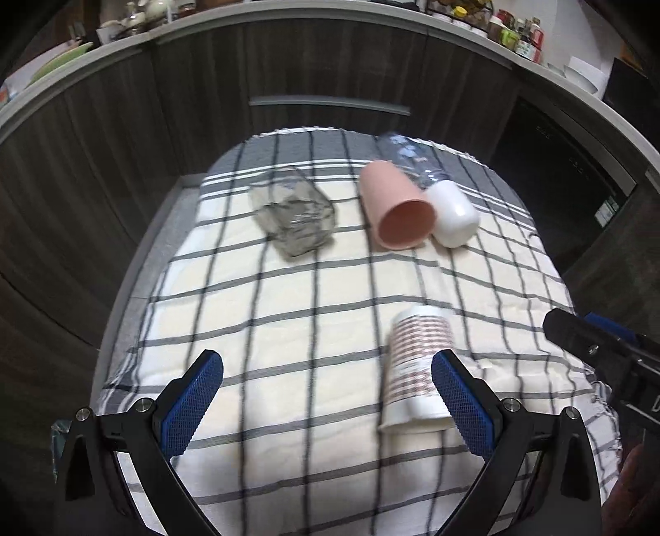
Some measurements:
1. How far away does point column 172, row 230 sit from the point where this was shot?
0.916 meters
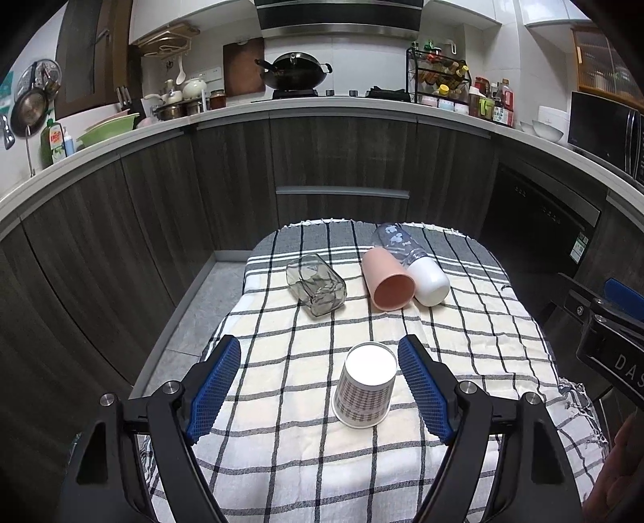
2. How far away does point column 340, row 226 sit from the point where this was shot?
0.630 meters
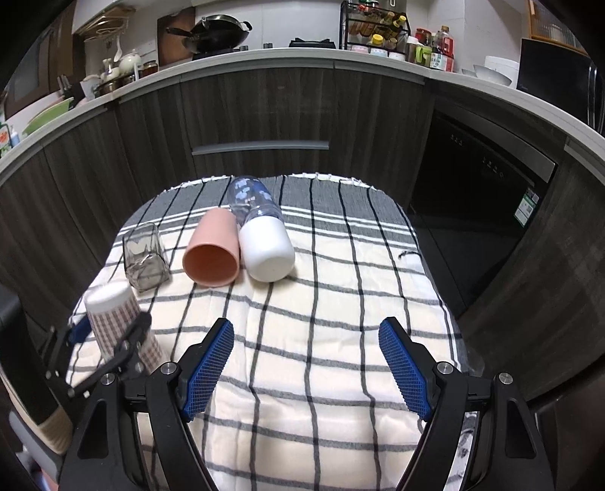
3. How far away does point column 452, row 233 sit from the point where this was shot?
0.684 meters
